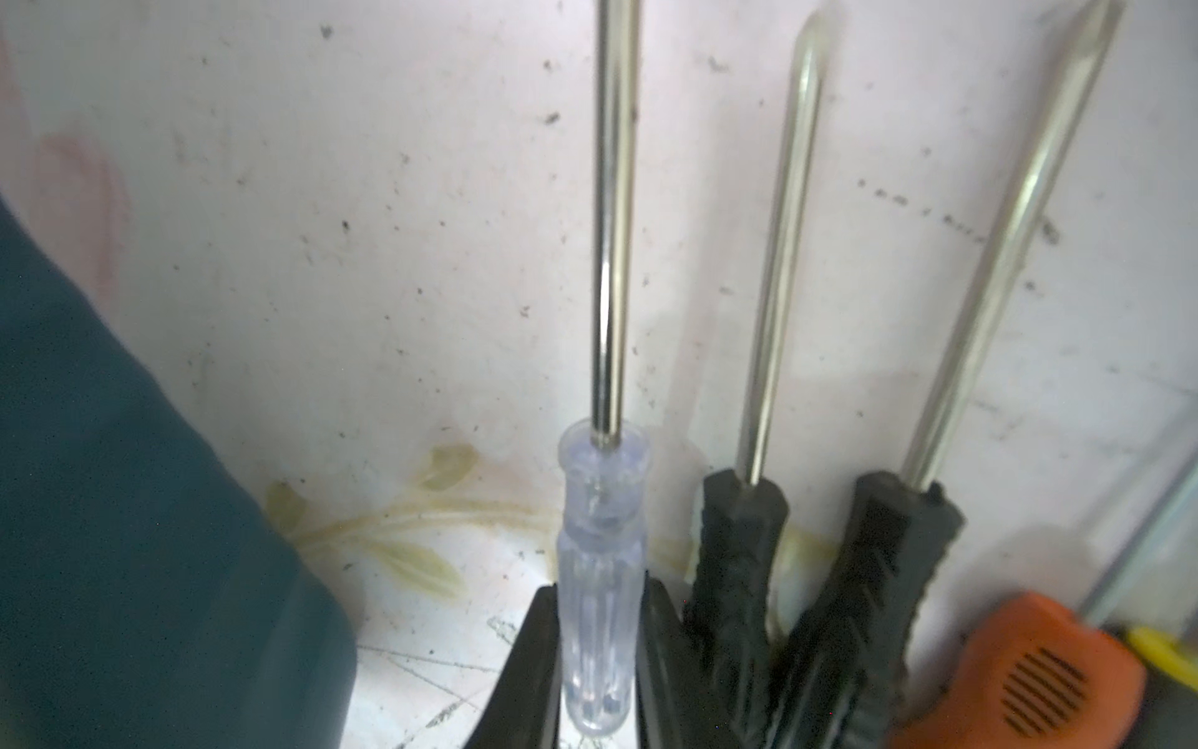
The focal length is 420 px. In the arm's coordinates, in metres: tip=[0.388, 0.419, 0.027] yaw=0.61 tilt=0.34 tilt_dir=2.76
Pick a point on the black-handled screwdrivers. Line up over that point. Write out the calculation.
Black-handled screwdrivers: at (740, 551)
Spot straight below the gripper: (595, 608)
Gap right in the picture ~ 0.029 m
Gap up in the picture ~ 0.021 m
Picture right, in the arm's axes = (cos(yaw), sin(yaw)) = (cos(0.61), sin(0.61)) = (0.820, 0.573)
Picture up, in the arm's axes = (-sin(yaw), cos(yaw)) = (-0.573, 0.820)
Move = gap right * picture right + gap up * picture up = 0.029 * (0.820, 0.573) + 0.021 * (-0.573, 0.820) = (0.012, 0.034) m
New position = tip + move = (0.388, 0.419) + (0.012, 0.034) = (0.400, 0.453) m
Distance to move = sqrt(0.012**2 + 0.034**2) = 0.036 m
Lined up before the move (within 0.02 m)? 0.036 >= 0.02, so no
